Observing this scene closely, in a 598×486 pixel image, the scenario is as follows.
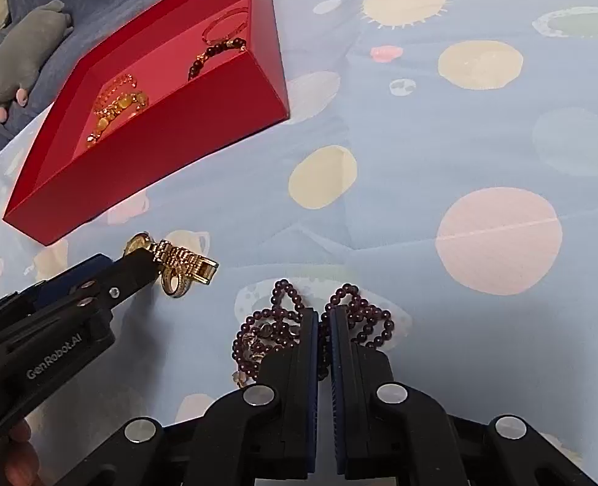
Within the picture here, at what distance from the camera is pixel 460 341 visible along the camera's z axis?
11.7 centimetres

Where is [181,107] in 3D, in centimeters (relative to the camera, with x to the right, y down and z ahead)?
(-6.4, -7.2, 19.0)

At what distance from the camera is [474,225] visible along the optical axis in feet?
0.436

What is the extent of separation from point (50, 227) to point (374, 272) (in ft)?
0.826

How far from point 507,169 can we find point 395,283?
67 mm

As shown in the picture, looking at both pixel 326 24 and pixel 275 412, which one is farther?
pixel 326 24

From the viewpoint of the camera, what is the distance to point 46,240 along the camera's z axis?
0.267 m

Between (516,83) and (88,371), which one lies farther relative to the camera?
(88,371)

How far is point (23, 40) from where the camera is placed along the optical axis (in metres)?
0.889

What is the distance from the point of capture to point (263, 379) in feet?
0.287

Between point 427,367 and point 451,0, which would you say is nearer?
point 427,367

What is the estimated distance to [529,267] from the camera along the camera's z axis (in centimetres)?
11.6

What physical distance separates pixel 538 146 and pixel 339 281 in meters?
0.102

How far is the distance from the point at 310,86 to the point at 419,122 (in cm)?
7.7

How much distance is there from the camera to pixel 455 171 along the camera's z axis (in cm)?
14.7

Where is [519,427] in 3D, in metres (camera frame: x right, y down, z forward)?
(0.044, 0.039, 0.062)

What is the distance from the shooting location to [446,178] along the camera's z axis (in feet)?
0.484

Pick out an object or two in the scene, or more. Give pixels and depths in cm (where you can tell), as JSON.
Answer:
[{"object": "tray", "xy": [175, 146], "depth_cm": 21.3}, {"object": "blue cloth", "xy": [536, 158], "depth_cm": 13.2}, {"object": "purple bead bracelet", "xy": [261, 336]}]
